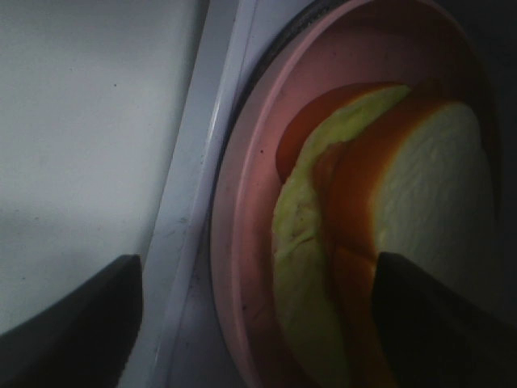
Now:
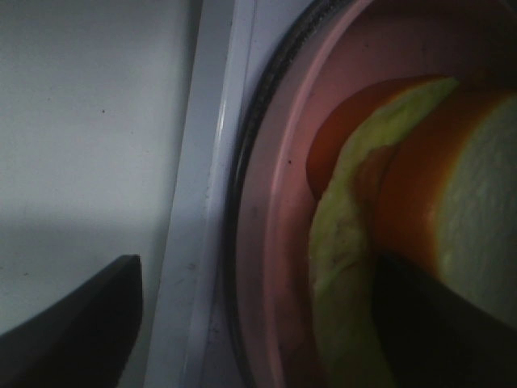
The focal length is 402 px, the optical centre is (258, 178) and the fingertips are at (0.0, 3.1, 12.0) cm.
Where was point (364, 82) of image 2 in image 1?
[331, 85]
